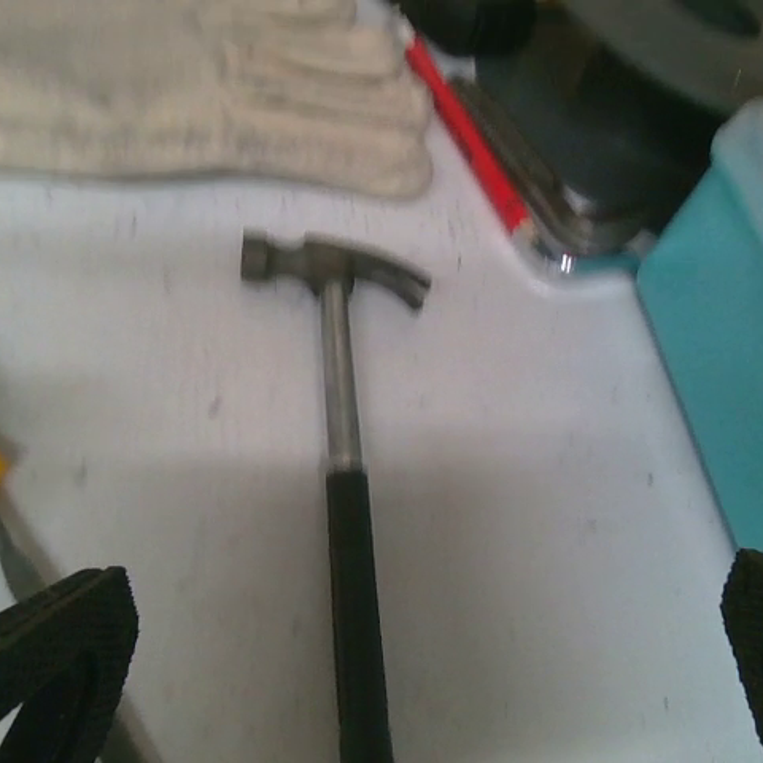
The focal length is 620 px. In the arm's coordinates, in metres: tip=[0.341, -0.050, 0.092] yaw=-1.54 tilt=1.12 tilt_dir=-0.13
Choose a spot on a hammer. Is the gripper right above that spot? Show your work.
Hammer: at (325, 263)
Where the gripper would land: (339, 669)
Error right in the picture ≈ -0.016 m
Error up in the picture ≈ 0.125 m
Picture right, in the arm's axes = (cos(yaw), sin(yaw)) = (cos(-1.54), sin(-1.54)) = (0.031, -1.000)
Picture up, in the arm's axes = (-sin(yaw), cos(yaw)) = (1.000, 0.031)
Move = error right * picture right + error up * picture up = -0.016 * (0.031, -1.000) + 0.125 * (1.000, 0.031) = (0.125, 0.020) m
Target = tip + move = (0.341, -0.050) + (0.125, 0.020) = (0.466, -0.030) m
Length of the move = sqrt(0.125^2 + 0.020^2) = 0.127 m
Lined up (within 0.02 m)? 0.127 >= 0.02, so no
